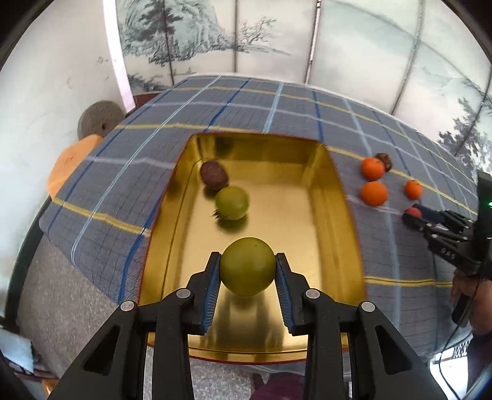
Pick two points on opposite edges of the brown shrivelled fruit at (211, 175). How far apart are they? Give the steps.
Physical size ≈ 2.9 cm
Edge pixels: (202, 180), (224, 169)
Size in pixels = sqrt((224 - 202)^2 + (180 - 169)^2) = 25 px
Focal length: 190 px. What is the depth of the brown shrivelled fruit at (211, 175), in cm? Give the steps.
Distance from the camera = focal length * physical size / size in pixels = 190 * 2.9 / 25 = 22.0 cm
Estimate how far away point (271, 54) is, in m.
0.756
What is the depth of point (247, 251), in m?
0.103
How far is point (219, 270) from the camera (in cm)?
10.5
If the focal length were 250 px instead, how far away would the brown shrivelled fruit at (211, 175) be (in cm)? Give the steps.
Distance from the camera = focal length * physical size / size in pixels = 250 * 2.9 / 25 = 29.0 cm
